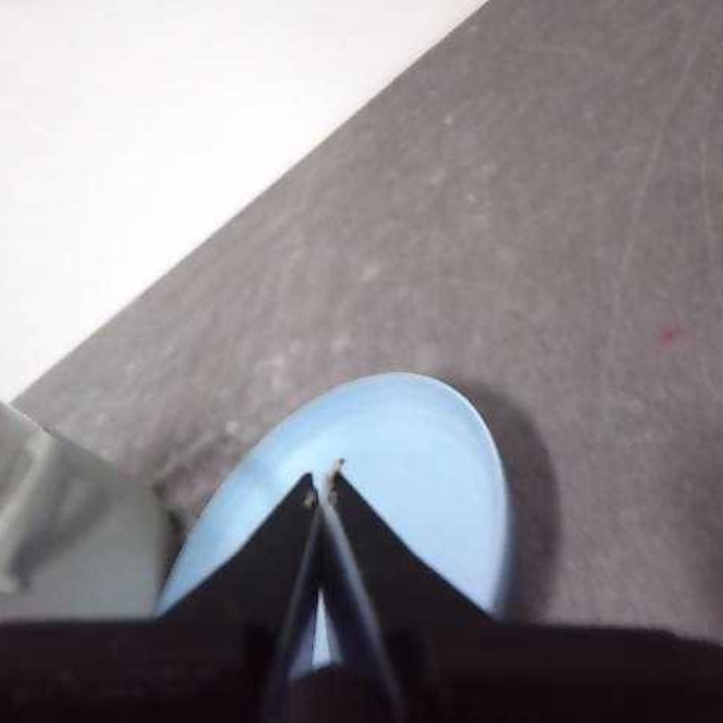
Q1. Measure how far the blue plate at pixel x=416, y=445 is from the gripper's fingertips. Report lengths in metres. Return JSON.
A1. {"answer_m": 0.190}

